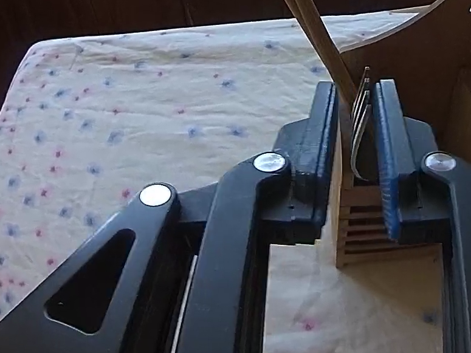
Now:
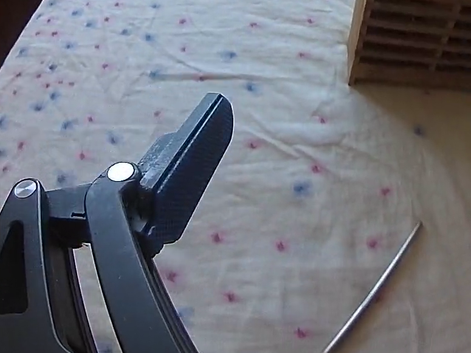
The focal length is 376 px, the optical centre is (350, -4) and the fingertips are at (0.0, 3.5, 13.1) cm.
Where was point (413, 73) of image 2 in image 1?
[417, 250]
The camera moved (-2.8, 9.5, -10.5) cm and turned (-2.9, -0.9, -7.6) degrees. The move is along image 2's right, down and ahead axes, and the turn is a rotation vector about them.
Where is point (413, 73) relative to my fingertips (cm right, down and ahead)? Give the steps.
Same point in image 1: (417, 250)
Lens distortion: too large to triangulate
Depth ≈ 31.8 cm
Right of the camera ≈ 5.5 cm
Down from the camera ≈ 6.7 cm
From the fingertips = (right, down, depth) − fingertips = (5.5, 6.7, 31.8) − (0.0, 3.5, 13.1) = (5.5, 3.2, 18.7) cm
Between the fingers? no
